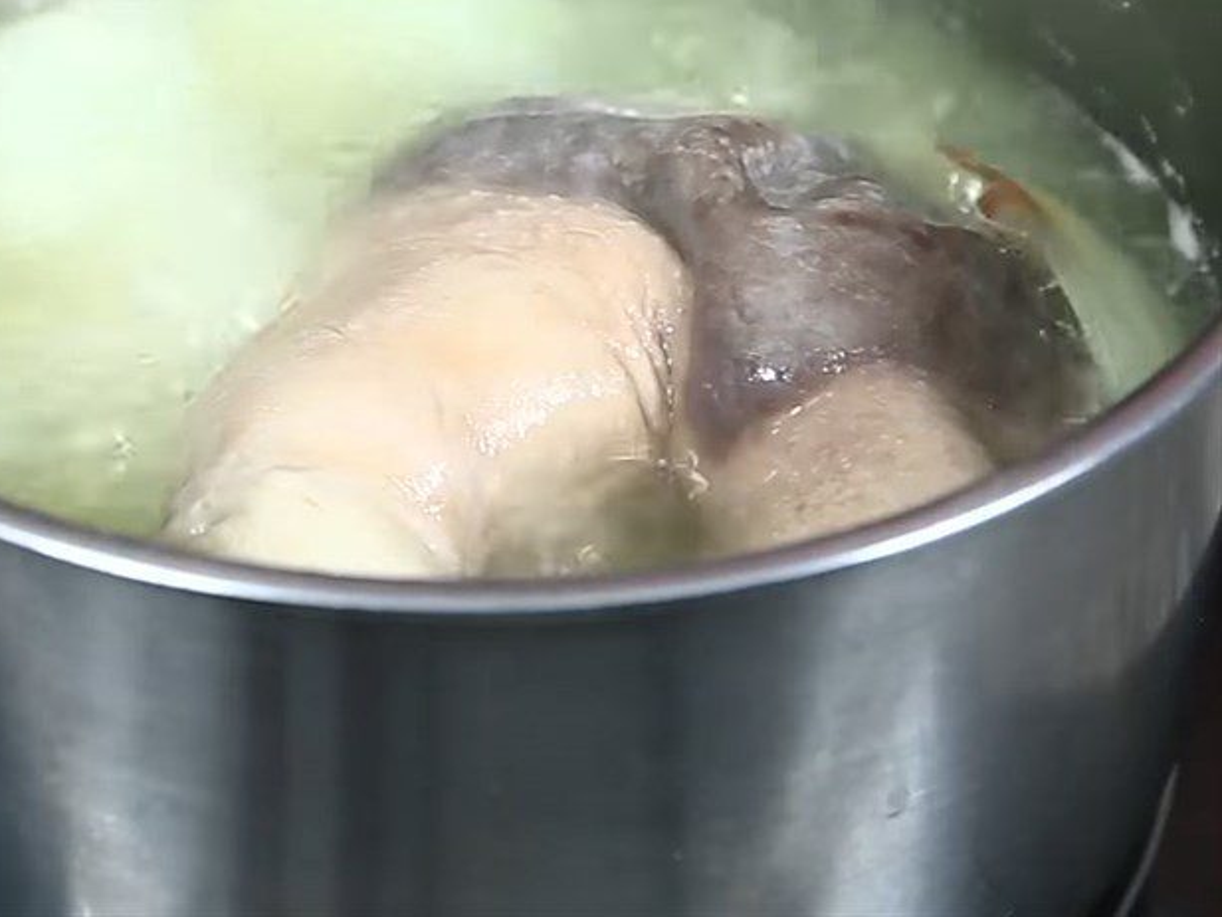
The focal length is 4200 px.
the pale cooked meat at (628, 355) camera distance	582 mm
